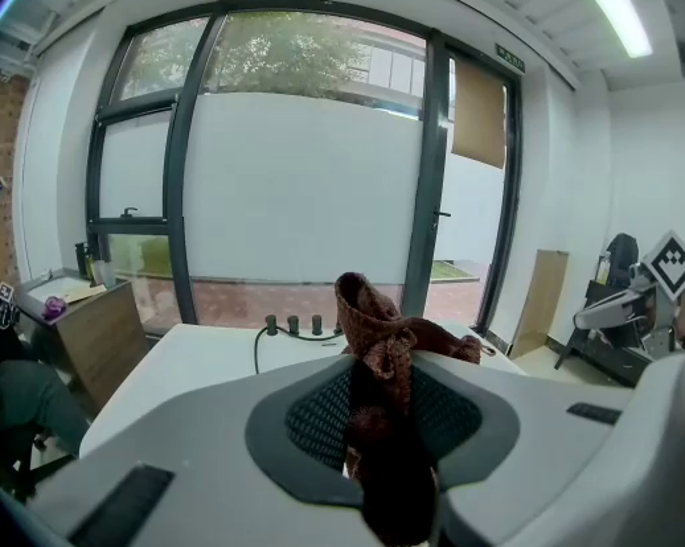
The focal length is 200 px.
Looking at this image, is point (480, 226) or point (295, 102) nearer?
point (295, 102)

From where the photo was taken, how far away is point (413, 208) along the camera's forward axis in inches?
46.60

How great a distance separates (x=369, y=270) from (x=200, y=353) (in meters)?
1.00

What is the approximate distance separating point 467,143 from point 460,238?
2.292 ft

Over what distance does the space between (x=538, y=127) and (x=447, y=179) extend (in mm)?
958

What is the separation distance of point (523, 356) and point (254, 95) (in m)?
2.76

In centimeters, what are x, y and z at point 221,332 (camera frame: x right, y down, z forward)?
(-50.2, 24.6, 77.3)

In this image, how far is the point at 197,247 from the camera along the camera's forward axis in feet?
3.59

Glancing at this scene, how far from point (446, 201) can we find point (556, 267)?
115.2 cm

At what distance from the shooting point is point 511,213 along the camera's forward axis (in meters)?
1.22

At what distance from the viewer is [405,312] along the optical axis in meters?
1.40

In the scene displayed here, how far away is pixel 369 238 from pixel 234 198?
0.83 m

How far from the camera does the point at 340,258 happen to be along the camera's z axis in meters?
1.23

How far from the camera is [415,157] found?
3.545 feet

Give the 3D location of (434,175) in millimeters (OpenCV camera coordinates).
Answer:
(581, -637, 1103)

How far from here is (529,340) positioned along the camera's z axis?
1251mm

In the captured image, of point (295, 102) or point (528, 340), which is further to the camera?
point (528, 340)

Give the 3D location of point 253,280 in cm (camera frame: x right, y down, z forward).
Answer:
(-54.7, 4.9, 120.1)

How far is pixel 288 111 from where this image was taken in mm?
922

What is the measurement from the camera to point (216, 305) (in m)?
1.24
